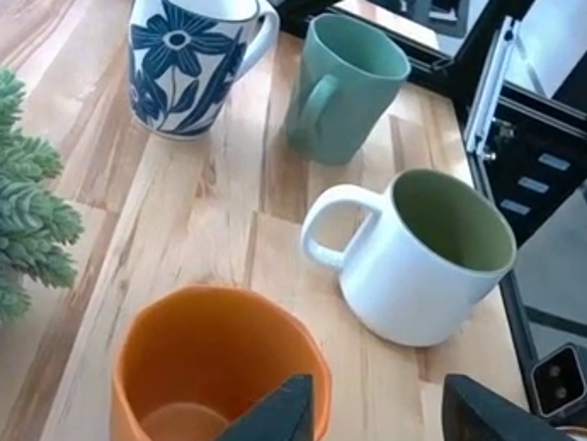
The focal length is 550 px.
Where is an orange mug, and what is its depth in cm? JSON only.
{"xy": [213, 390], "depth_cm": 29.5}
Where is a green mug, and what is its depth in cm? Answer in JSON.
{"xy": [346, 84], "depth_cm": 43.2}
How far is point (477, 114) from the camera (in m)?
0.646
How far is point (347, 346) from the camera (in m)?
0.380
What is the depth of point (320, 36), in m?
0.463
